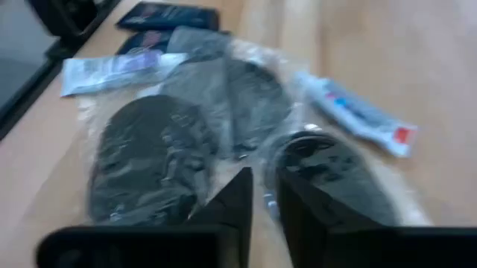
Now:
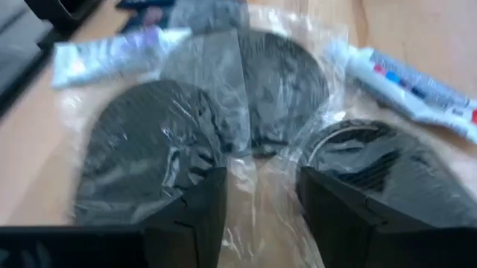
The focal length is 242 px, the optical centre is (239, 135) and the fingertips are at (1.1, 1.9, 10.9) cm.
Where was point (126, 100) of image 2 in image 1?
[132, 109]
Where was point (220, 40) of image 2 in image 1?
[210, 67]
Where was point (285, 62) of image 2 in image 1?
[260, 87]
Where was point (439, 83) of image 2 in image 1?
[374, 108]
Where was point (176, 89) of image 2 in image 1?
[173, 103]
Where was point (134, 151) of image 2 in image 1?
[140, 151]
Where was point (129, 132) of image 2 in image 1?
[136, 135]
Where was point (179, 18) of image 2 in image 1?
[175, 45]
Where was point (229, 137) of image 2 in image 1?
[215, 143]
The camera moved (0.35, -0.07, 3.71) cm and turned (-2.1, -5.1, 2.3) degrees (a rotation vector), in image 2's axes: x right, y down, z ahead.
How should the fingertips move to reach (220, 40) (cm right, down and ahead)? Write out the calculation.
Match in image 1: (210, 67)
Lens distortion: small
Corrected for the turn = (210, 67) rotated by (2.1, 5.1, -2.3) degrees = (229, 59)
Parallax in y = 59 − 40 = 19 px
Pixels from centre = 59 − 135 = -76 px
Depth = (focal length × move down − pixels from centre × move ahead) / parallax = (242 × (-0.07) − (-76) × 3.71) / 19 = (-16.94 − (-281.96)) / 19 = 265.02 / 19 = 13.9 cm
Right of the camera = (x − centre x) × depth / focal length = (220 − 239) × 13.9 / 242 = -1.1 cm
Down from the camera = (y − centre y) × depth / focal length = (40 − 135) × 13.9 / 242 = -5.5 cm
Offset = (right, down, depth) − fingertips = (-1.1, -5.5, 13.9) − (1.1, 1.9, 10.9) = (-2.2, -7.4, 3.0) cm
Between the fingers? no
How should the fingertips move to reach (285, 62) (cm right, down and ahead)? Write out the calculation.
Match in image 1: (260, 87)
Lens distortion: small
Corrected for the turn = (260, 87) rotated by (2.1, 5.1, -2.3) degrees = (280, 76)
Parallax in y = 76 − 62 = 14 px
Pixels from centre = 76 − 135 = -59 px
Depth = (focal length × move down − pixels from centre × move ahead) / parallax = (242 × (-0.07) − (-59) × 3.71) / 14 = (-16.94 − (-218.89)) / 14 = 201.95 / 14 = 14.4 cm
Right of the camera = (x − centre x) × depth / focal length = (285 − 239) × 14.4 / 242 = 2.7 cm
Down from the camera = (y − centre y) × depth / focal length = (62 − 135) × 14.4 / 242 = -4.3 cm
Offset = (right, down, depth) − fingertips = (2.7, -4.3, 14.4) − (1.1, 1.9, 10.9) = (1.6, -6.2, 3.5) cm
Between the fingers? no
